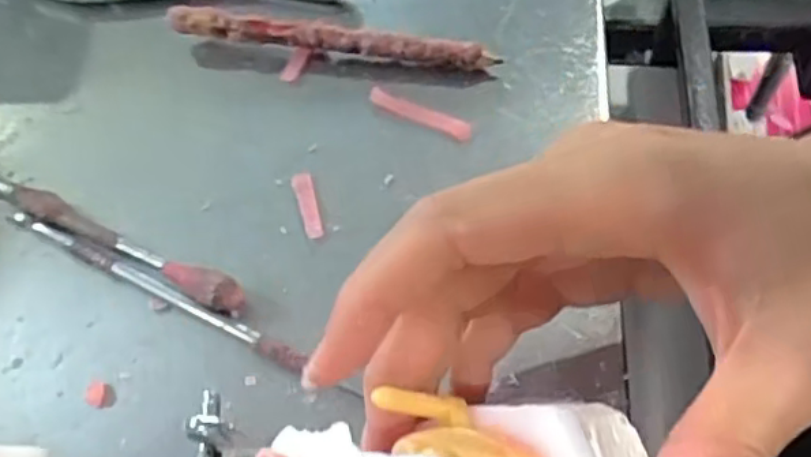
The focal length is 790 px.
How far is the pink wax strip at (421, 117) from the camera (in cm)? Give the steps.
Opposite edges: (370, 94), (471, 135)
True span ≈ 3.9 cm
Apparent span = √((471 - 370)² + (135 - 94)²) = 109 px
Distance = focal length · true span / apparent span = 790 · 3.9 / 109 = 28.3 cm
